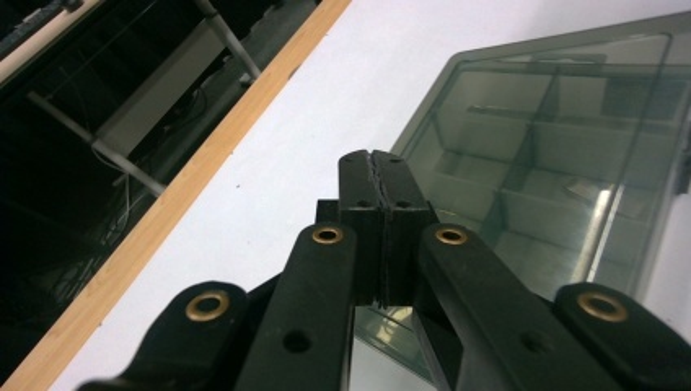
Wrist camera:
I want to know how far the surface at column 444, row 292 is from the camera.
approx. 0.067 metres

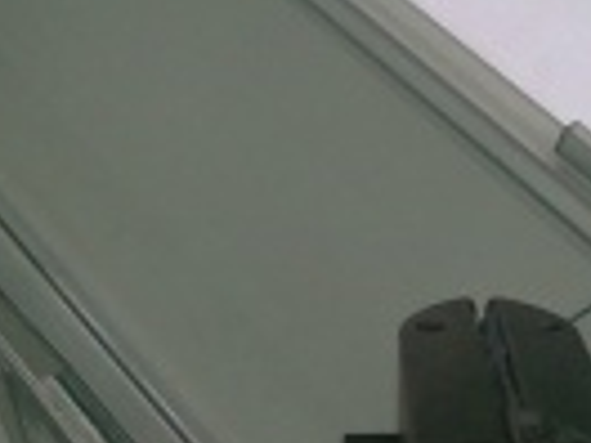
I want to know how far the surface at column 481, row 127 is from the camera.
approx. 0.244 metres

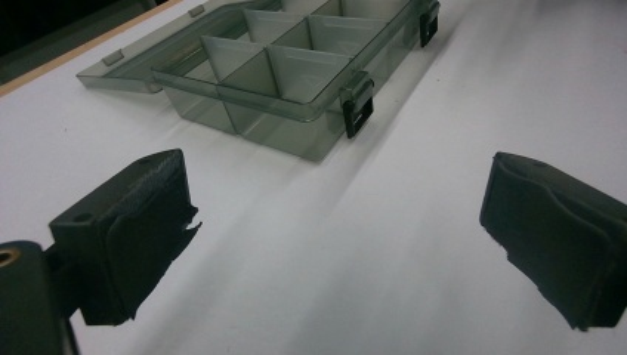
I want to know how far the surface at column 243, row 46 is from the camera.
approx. 0.217 metres

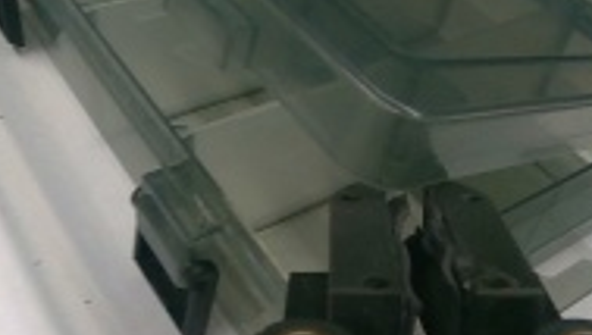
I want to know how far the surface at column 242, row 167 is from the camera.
approx. 0.153 metres

